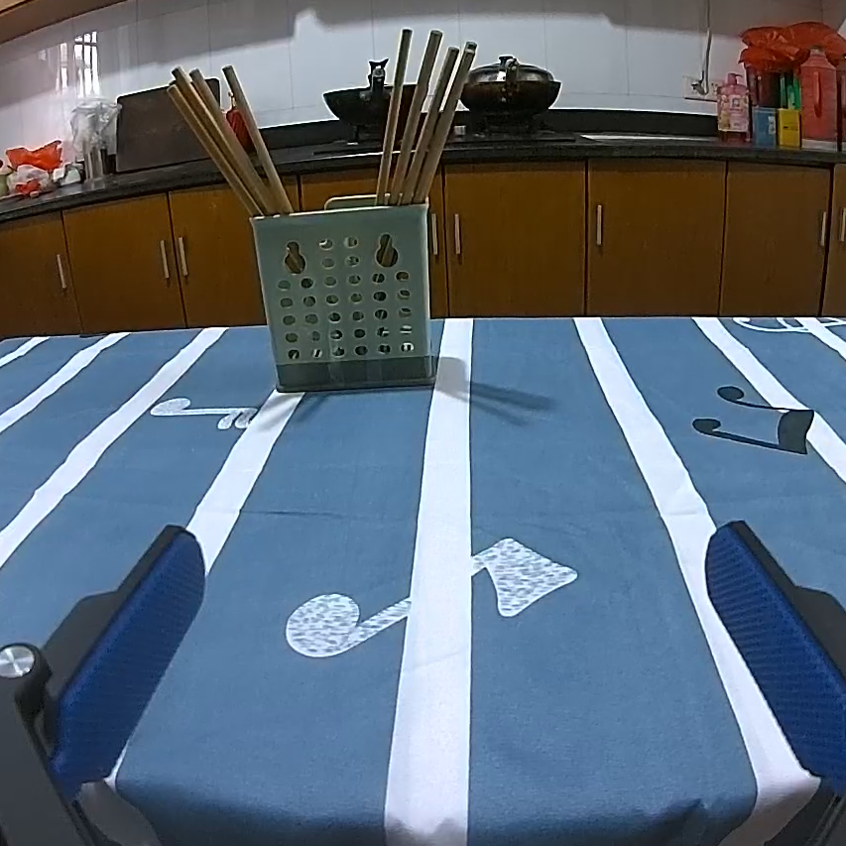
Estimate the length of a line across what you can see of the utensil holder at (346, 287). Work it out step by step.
Real size ≈ 12.7 cm
Edges: (263, 297), (428, 288)
Apparent size = √((428 - 263)² + (297 - 288)²) = 165 px
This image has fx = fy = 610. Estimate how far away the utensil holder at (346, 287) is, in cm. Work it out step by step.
Depth = focal length · real size / apparent size = 610 · 12.7 / 165 = 47.0 cm
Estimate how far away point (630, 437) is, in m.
0.392
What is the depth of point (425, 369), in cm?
48.4
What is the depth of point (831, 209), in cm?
157.3
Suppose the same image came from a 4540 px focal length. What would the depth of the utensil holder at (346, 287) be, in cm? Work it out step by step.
Depth = focal length · real size / apparent size = 4540 · 12.7 / 165 = 349.4 cm
